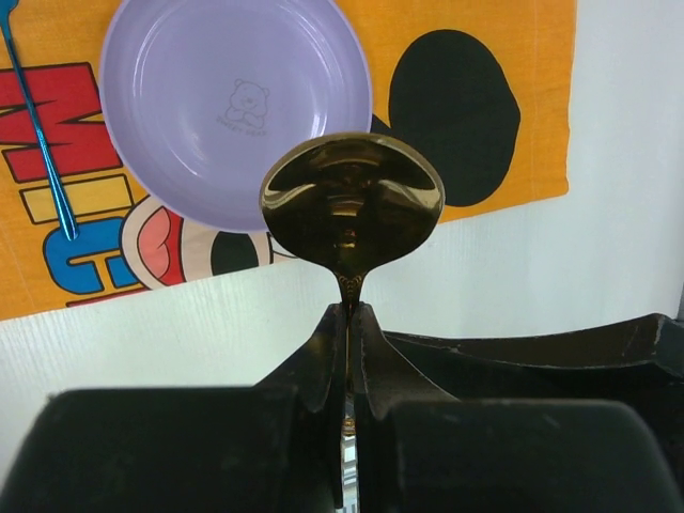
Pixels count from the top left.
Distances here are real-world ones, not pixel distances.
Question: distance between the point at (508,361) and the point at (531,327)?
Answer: Approximately 384 millimetres.

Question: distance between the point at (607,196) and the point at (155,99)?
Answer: Approximately 480 millimetres.

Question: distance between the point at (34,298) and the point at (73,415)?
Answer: Approximately 375 millimetres.

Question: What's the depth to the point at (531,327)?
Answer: Approximately 507 millimetres.

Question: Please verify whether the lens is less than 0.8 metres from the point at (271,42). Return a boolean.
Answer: True

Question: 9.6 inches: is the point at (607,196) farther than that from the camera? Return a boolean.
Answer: True

